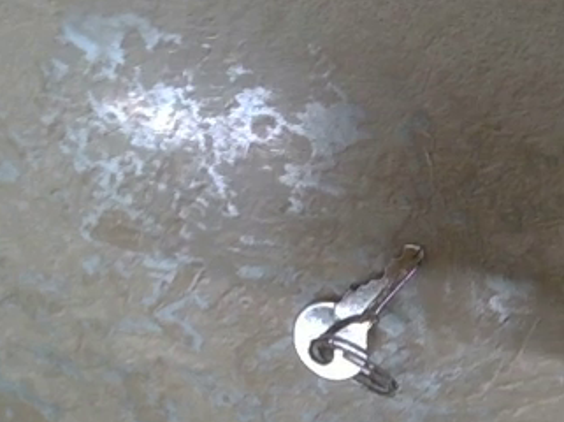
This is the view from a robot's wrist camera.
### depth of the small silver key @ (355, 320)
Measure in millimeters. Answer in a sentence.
Its depth is about 115 mm.

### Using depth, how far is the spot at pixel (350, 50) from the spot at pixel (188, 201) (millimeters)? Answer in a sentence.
That's roughly 39 mm.

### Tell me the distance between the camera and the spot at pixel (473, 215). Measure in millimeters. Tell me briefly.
Estimated at 100 mm.

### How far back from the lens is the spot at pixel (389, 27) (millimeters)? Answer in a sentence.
It's 92 mm away.

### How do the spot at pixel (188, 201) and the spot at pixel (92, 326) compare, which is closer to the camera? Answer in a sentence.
I'd say the spot at pixel (188, 201).

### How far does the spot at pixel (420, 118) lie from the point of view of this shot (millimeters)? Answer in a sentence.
The camera is 96 mm from the spot at pixel (420, 118).

